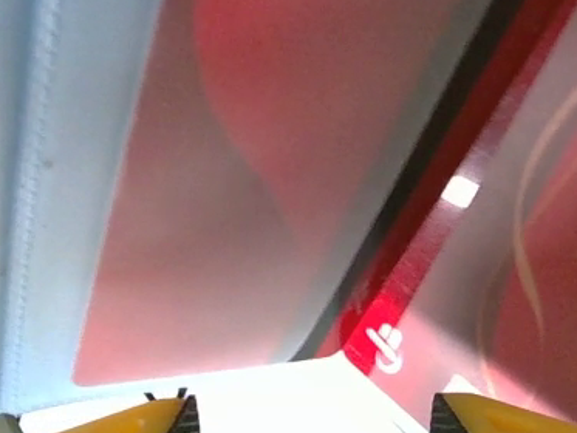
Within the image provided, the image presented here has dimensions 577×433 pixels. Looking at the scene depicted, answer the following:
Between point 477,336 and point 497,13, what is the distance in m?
0.055

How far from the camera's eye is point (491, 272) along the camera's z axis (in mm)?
105

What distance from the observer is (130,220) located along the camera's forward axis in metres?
0.081

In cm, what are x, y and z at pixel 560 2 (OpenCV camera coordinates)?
(4.2, -3.3, 9.2)

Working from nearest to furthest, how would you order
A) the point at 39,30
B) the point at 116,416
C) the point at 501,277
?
the point at 39,30 → the point at 116,416 → the point at 501,277

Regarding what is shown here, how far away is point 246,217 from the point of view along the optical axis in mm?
91

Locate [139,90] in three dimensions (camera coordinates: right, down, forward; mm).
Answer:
(-17, -14, 70)

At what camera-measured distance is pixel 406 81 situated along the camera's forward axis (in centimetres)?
9.0

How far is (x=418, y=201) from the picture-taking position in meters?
0.111

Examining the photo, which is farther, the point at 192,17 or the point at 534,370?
the point at 534,370

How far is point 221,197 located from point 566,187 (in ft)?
0.175

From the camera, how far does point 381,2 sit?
0.079 m

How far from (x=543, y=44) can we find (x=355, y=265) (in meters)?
0.049

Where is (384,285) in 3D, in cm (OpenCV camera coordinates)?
(1.9, 1.4, 12.2)

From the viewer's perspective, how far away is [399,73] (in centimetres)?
8.8

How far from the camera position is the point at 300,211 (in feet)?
0.315

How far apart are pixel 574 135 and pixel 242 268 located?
0.183 feet

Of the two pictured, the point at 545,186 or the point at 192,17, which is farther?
the point at 545,186

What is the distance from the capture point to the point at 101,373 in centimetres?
9.6

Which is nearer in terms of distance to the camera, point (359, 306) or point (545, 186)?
point (545, 186)

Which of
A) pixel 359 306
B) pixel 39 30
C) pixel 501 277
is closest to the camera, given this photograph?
pixel 39 30

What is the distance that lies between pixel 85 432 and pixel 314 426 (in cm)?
8.7
